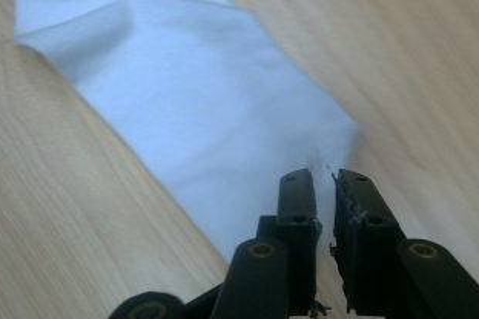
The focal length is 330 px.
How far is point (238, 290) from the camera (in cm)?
6.0
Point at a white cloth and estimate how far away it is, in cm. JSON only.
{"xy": [175, 65], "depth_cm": 14.9}
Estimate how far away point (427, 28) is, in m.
0.171
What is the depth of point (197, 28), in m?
0.151
